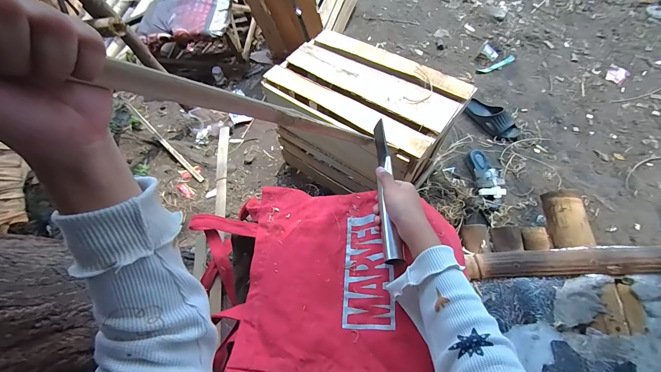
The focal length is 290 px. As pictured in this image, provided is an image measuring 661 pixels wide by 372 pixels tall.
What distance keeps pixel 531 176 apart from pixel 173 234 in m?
1.252

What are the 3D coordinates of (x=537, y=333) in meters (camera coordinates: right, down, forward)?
(0.335, 0.238, 0.475)

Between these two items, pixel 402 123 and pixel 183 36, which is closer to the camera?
pixel 402 123

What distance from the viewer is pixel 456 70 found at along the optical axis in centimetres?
141.4

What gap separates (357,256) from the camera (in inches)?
18.85

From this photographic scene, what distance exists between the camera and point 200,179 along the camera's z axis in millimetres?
1164

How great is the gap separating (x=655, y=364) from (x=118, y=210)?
726 millimetres

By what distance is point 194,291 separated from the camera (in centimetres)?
27.4

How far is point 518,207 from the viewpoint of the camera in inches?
41.49

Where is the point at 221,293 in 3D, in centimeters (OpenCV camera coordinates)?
(-20.1, 19.7, 54.1)

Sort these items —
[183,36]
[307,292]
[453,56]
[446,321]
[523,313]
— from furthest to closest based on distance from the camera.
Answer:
[453,56] → [183,36] → [523,313] → [307,292] → [446,321]

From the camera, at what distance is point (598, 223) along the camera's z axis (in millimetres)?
1031

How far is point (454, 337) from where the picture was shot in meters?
0.310

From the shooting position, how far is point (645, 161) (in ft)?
3.736

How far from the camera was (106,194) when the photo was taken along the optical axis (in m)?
0.217

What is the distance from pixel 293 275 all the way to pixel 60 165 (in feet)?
1.047

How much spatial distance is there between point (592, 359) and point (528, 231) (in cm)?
20.7

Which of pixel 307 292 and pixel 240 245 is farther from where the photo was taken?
pixel 240 245

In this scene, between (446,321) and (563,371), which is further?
(563,371)

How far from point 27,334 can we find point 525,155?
1.400 meters

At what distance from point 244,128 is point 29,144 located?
1184 mm

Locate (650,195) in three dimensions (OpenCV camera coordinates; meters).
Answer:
(1.170, 0.034, 1.075)

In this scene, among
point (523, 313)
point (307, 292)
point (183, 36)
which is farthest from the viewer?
point (183, 36)
